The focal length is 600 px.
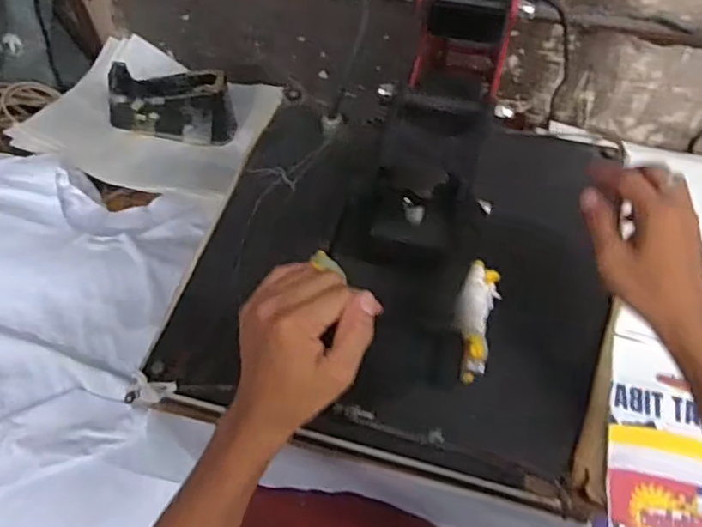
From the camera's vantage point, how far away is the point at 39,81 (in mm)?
1043

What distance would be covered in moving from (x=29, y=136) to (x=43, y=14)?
195 millimetres

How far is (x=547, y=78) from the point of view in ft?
3.18

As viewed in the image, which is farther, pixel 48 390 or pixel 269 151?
pixel 48 390

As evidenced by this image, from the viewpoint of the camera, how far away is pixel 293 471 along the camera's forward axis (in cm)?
71.8

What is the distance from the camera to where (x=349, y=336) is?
1.262ft

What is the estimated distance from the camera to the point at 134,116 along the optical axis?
3.349 feet

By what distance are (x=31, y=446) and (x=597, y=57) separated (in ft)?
3.12

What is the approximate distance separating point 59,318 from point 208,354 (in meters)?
0.39

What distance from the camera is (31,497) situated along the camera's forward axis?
27.89 inches

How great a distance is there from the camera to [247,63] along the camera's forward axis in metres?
1.11

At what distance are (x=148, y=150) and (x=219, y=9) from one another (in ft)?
0.90

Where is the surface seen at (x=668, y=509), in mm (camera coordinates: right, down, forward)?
(371, 287, 706)

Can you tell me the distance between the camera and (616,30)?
2.862 feet

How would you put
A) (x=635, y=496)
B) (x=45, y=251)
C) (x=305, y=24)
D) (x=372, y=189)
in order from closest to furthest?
(x=372, y=189), (x=635, y=496), (x=45, y=251), (x=305, y=24)

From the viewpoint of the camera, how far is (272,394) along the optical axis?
0.39 meters

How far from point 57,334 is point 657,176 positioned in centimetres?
72.4

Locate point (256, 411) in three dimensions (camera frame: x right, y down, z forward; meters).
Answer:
(-0.062, 0.096, 0.392)

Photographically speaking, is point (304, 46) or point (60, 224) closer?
point (60, 224)

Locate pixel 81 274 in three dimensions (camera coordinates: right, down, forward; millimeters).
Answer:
(-371, 15, 834)

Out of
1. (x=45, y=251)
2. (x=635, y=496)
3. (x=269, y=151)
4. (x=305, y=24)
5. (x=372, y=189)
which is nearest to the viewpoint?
(x=372, y=189)

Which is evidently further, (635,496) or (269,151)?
(635,496)

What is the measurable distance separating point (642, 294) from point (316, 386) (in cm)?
23.5
